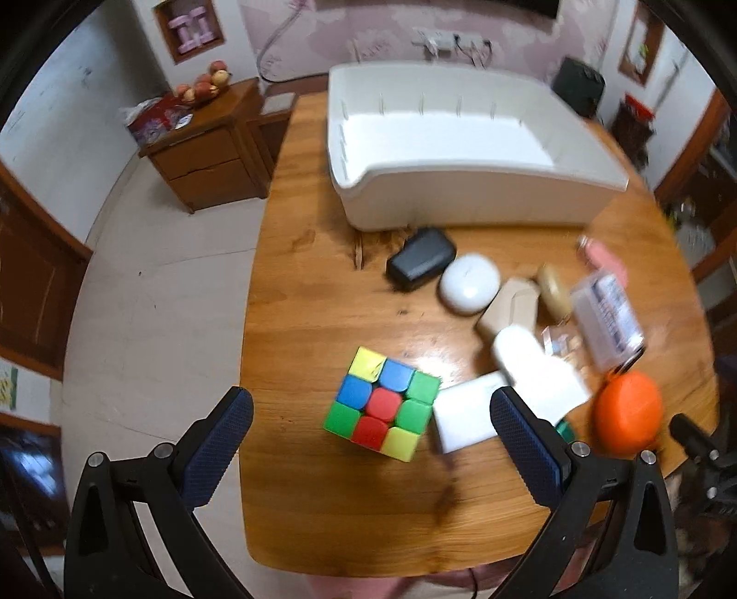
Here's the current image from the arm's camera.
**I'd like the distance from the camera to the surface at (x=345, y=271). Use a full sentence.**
The z-distance from the camera to the surface at (x=345, y=271) is 0.247 meters.

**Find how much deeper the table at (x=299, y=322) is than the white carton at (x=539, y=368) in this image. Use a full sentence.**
Taking the white carton at (x=539, y=368) as the reference, the table at (x=299, y=322) is farther away by 0.068 meters.

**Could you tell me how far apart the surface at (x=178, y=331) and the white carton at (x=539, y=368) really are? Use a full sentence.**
Between the surface at (x=178, y=331) and the white carton at (x=539, y=368), the distance is 1.164 meters.

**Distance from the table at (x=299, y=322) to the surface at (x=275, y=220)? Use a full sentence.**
In the real scene, the surface at (x=275, y=220) and the table at (x=299, y=322) are separated by 0.119 meters, point to point.

